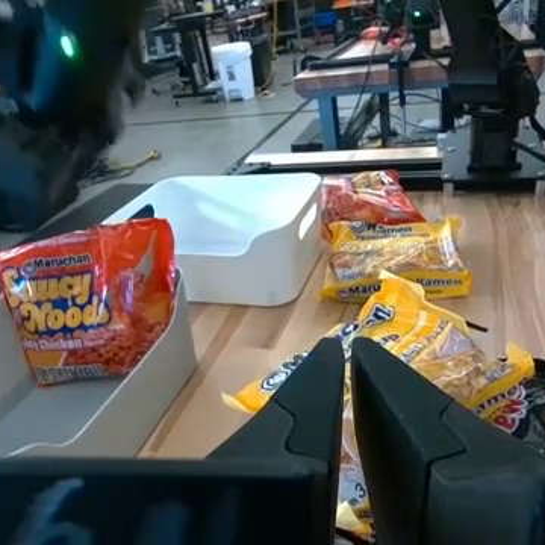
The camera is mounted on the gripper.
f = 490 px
Stitching this image onto the right end of a panorama, would the yellow packet @ [424, 341] sit nearer the stitch line than the far edge?
A. yes
B. no
B
An arrow drawn on the photo from the yellow packet @ [424, 341] to the red-orange packet @ [87, 297] points which way horizontally, right or left?
A. right
B. left
B
